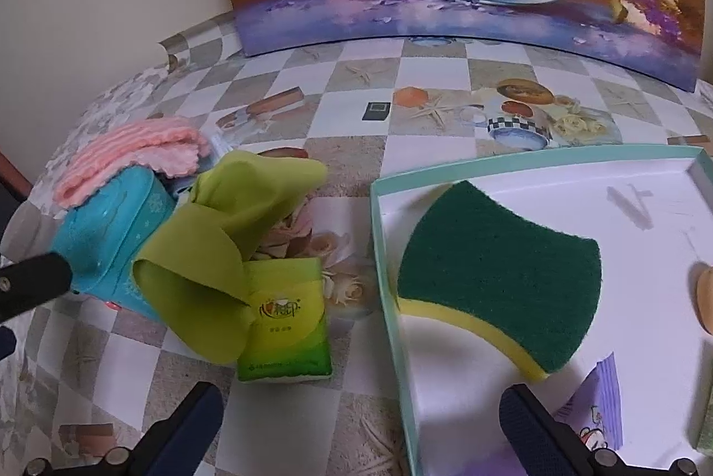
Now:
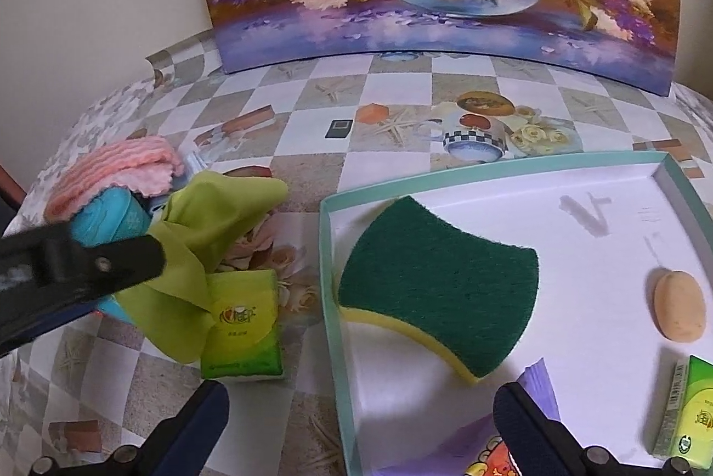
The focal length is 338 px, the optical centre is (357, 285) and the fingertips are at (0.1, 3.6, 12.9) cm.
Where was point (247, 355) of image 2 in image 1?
[291, 353]
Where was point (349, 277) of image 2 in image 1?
[408, 266]
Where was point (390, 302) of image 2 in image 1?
[453, 293]
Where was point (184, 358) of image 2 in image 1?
[218, 357]
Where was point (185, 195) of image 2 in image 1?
[214, 175]
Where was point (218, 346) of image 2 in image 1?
[258, 343]
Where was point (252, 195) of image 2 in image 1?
[291, 176]
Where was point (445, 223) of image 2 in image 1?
[505, 210]
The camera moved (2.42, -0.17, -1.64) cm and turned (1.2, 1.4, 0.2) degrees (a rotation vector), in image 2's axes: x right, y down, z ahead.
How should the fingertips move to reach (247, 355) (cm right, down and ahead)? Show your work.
Match in image 1: (291, 353)
Lens distortion: too large to triangulate
Estimated depth ≈ 17.1 cm
Right of the camera ≈ -5.9 cm
Down from the camera ≈ 3.7 cm
Offset = (right, down, depth) - fingertips = (-5.9, 3.7, 17.1) - (0.1, 3.6, 12.9) = (-6.0, 0.1, 4.2) cm
Between the fingers? no
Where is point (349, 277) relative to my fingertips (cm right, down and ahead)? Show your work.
Match in image 1: (408, 266)
Lens distortion: small
Corrected for the turn = (408, 266) rotated by (-1.2, -1.4, -0.2) degrees = (399, 273)
Parallax in x = 399 - 349 = 50 px
Pixels from centre = 399 - 357 = 42 px
Depth = (focal length * move right - pixels from centre * move ahead) / parallax = (338 * 2.42 - 42 * (-1.64)) / 50 = (817.96 - (-68.88)) / 50 = 886.84 / 50 = 17.7 cm
Right of the camera = (x - centre x) * depth / focal length = (349 - 357) * 17.7 / 338 = -0.4 cm
Down from the camera = (y - centre y) * depth / focal length = (277 - 285) * 17.7 / 338 = -0.4 cm
Offset = (right, down, depth) - fingertips = (-0.4, -0.4, 17.7) - (0.1, 3.6, 12.9) = (-0.5, -4.0, 4.8) cm
Between the fingers? no
